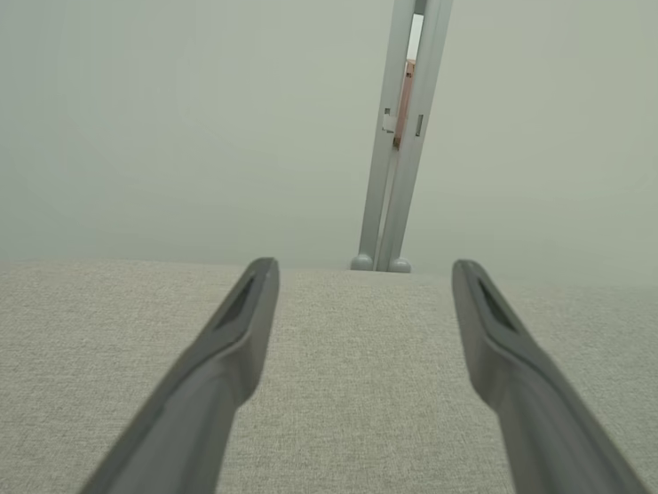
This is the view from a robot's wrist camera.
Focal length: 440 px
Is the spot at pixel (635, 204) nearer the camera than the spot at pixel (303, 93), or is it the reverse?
The spot at pixel (303, 93).
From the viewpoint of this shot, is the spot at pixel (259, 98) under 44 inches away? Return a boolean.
True
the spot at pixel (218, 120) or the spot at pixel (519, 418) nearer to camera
The spot at pixel (519, 418).
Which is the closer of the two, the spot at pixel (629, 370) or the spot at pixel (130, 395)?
The spot at pixel (130, 395).
